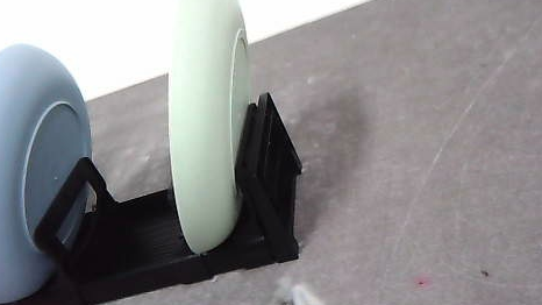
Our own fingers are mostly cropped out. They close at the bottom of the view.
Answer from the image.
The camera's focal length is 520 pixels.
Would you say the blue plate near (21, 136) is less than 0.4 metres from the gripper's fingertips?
Yep.

